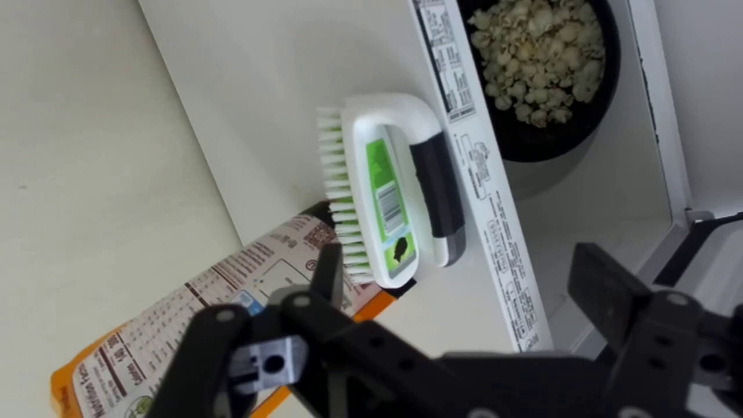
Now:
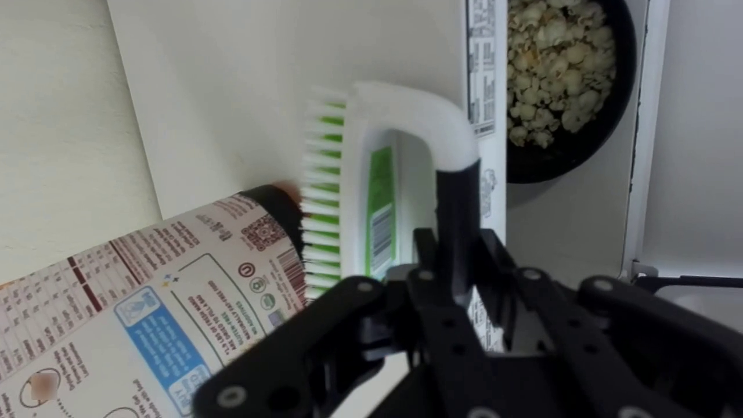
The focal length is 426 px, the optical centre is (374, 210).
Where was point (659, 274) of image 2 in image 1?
[716, 216]
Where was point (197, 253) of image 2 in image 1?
[274, 260]
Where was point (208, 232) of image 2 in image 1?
[279, 244]
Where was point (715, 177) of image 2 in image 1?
out of view
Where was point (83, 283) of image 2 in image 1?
[198, 296]
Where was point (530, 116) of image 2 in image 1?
[544, 98]
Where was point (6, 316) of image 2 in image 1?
[151, 328]
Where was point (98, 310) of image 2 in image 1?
hidden
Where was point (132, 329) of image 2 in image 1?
hidden
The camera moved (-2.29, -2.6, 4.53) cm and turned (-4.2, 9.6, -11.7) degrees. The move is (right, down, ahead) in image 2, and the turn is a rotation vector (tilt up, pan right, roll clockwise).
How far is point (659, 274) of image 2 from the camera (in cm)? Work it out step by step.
In image 1: (716, 216)
Lens distortion: small
With the camera's turn undone = (716, 216) rotated by (4.2, -9.6, 11.7) degrees = (607, 241)
Disparity in x = 607 − 659 = -52 px
Pixels from centre = 607 − 374 = 233 px
Depth = (focal length × move right − pixels from centre × move ahead) ÷ disparity = (426 × (-2.29) − 233 × 4.53) ÷ (-52) = (-975.54 − 1055.49) ÷ (-52) = -2031.03 ÷ (-52) = 39.1 cm
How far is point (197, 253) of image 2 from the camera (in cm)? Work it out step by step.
In image 1: (274, 260)
Lens distortion: small
With the camera's turn undone = (274, 260) rotated by (4.2, -9.6, 11.7) degrees = (190, 201)
Disparity in y = 201 − 253 = -52 px
Pixels from centre = 201 − 210 = -9 px
Depth = (focal length × move down − pixels from centre × move ahead) ÷ disparity = (426 × (-2.6) − (-9) × 4.53) ÷ (-52) = (-1107.6 − (-40.77)) ÷ (-52) = -1066.83 ÷ (-52) = 20.5 cm
